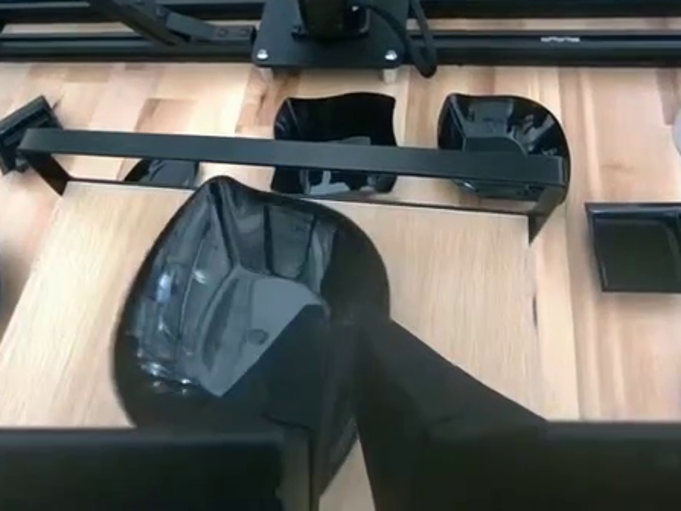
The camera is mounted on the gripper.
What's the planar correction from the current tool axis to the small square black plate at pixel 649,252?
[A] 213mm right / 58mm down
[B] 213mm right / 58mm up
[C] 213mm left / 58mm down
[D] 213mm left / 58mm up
A

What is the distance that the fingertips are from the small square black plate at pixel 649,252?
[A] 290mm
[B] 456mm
A

